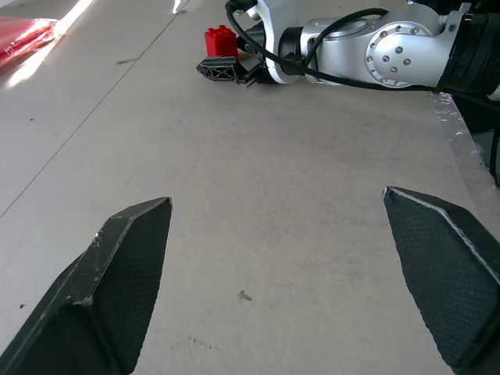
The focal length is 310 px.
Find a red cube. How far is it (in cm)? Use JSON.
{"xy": [220, 41], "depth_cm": 37.6}
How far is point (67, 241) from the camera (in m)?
0.233
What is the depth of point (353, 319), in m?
0.179
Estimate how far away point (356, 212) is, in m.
0.232
